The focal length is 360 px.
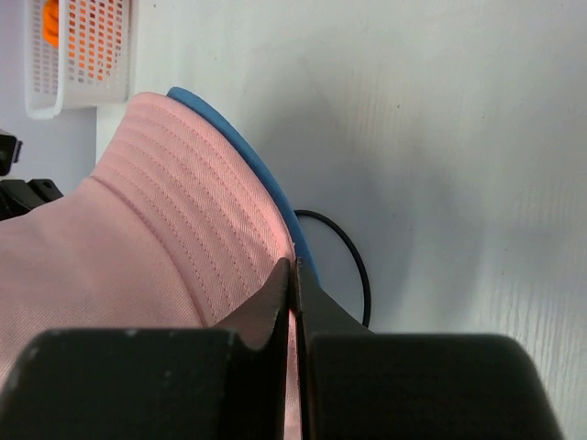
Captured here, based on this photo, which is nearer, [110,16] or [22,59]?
[110,16]

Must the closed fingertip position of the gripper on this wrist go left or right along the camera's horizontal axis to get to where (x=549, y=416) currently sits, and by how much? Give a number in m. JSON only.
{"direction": "right", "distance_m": 0.022}

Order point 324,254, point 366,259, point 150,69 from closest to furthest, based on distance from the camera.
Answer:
point 366,259, point 324,254, point 150,69

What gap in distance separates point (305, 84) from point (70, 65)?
39.1 cm

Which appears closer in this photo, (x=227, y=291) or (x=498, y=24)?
(x=227, y=291)

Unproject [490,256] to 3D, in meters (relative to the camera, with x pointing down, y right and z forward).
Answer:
(0.020, 0.116, 0.214)

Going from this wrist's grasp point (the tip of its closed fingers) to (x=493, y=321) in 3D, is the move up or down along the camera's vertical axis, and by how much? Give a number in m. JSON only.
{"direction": "down", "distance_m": 0.043}

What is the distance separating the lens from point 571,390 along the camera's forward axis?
18.8 centimetres

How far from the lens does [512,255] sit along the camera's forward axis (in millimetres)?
206

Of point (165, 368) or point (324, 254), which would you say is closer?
point (165, 368)

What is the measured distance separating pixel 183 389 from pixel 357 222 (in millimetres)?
256

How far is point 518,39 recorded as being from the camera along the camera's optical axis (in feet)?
0.66

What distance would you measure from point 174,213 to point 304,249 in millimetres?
63

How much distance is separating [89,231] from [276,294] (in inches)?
4.50

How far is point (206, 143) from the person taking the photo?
0.16 metres

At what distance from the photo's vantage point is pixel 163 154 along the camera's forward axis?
0.568 feet

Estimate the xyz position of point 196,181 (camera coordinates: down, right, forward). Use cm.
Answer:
(-1.8, -4.6, 16.3)

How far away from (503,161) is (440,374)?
0.21 m

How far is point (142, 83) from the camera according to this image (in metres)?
0.55

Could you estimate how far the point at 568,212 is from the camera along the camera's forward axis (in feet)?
0.61

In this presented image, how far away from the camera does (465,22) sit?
219 mm

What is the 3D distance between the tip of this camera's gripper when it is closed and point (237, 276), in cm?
2.5

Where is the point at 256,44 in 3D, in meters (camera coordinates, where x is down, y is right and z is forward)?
(-0.179, -0.042, 0.359)

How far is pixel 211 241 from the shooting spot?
6.15 inches

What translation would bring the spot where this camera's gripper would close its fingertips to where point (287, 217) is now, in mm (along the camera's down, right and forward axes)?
(-19, -3, 1)

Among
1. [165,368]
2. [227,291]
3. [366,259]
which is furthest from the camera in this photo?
[366,259]
